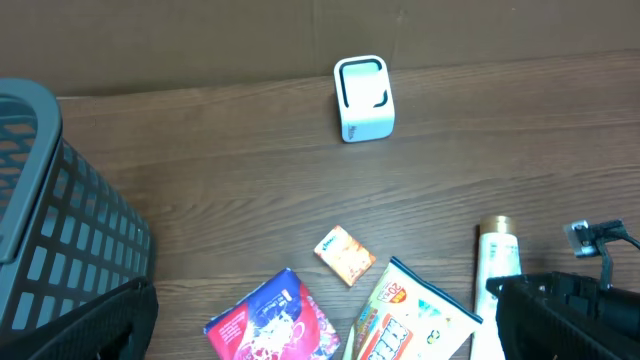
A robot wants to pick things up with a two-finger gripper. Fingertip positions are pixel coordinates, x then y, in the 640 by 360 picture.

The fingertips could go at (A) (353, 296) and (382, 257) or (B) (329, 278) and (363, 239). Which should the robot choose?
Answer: B

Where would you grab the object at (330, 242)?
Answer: [[327, 275], [361, 238]]

